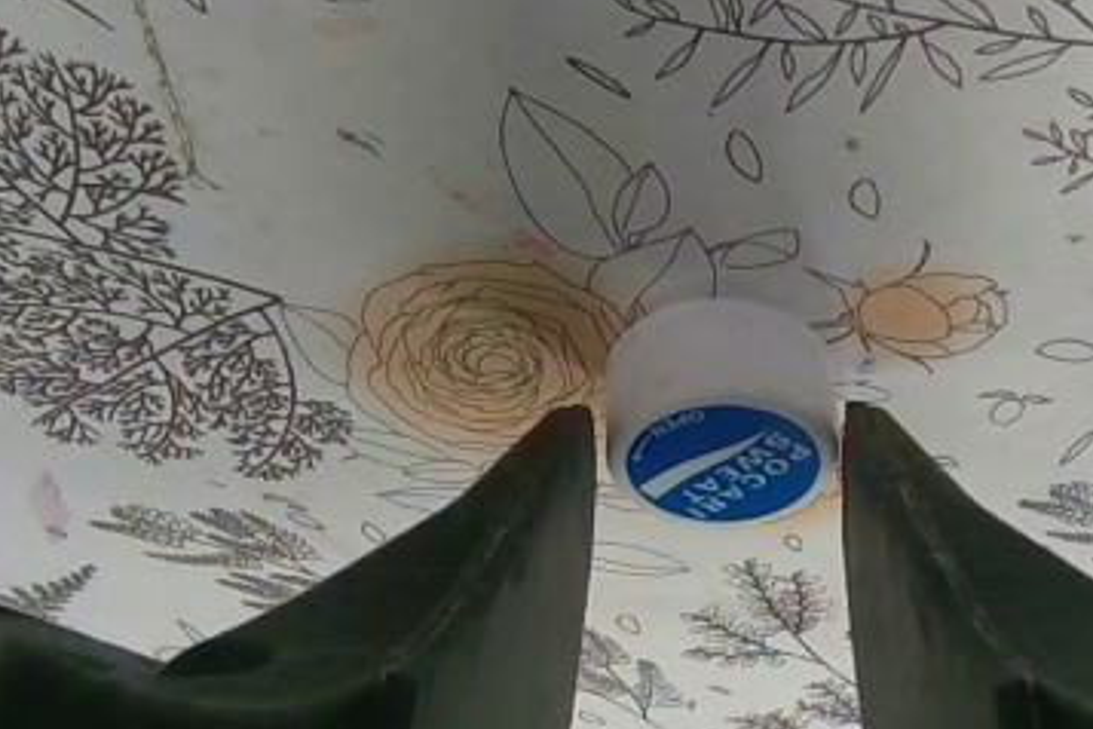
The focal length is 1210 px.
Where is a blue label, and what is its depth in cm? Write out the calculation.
Pixel: (724, 464)
Opposite edges: (626, 462), (818, 462)
Apparent size = 818 - 626 = 192 px
Real size ≈ 2.4 cm
Distance = focal length * real size / apparent size = 1210 * 2.4 / 192 = 15.1 cm
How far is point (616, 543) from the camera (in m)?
0.19
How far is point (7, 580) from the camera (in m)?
0.20
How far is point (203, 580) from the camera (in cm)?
19.6
